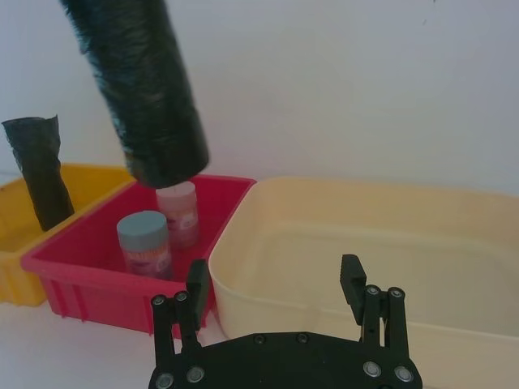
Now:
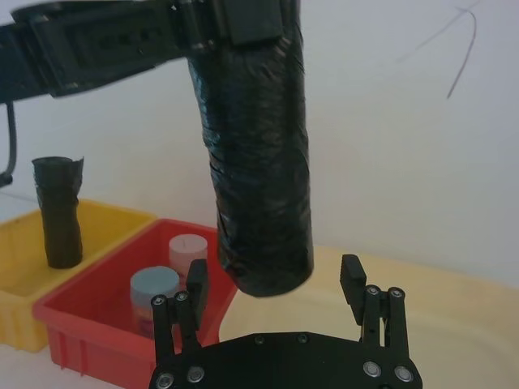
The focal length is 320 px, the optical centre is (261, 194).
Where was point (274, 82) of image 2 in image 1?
moved
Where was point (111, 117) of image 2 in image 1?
[82, 73]
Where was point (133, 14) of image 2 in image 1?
moved
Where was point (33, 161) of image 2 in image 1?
[3, 123]
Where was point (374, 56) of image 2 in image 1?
out of view
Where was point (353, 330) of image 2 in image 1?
hidden
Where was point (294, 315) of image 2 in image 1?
[290, 249]
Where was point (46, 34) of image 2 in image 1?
moved
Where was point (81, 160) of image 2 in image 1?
[54, 118]
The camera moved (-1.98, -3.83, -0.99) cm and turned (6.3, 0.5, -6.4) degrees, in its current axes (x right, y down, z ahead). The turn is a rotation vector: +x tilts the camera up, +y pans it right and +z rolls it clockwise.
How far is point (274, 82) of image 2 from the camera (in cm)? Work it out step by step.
Match in image 1: it moved, so can't triangulate
Depth by eye ≈ 13.4 cm
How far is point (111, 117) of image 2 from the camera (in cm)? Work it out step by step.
Match in image 1: (82, 73)
Lens distortion: small
With the camera's turn undone = (82, 73) rotated by (-6.3, -0.5, 6.4) degrees = (97, 93)
Disparity in y = 93 − 117 = -24 px
Pixels from centre = 93 − 194 = -101 px
Depth = (focal length × move down − pixels from centre × move ahead) ÷ disparity = (320 × (-3.83) − (-101) × (-0.99)) ÷ (-24) = (-1225.6 − 99.99) ÷ (-24) = -1325.59 ÷ (-24) = 55.2 cm
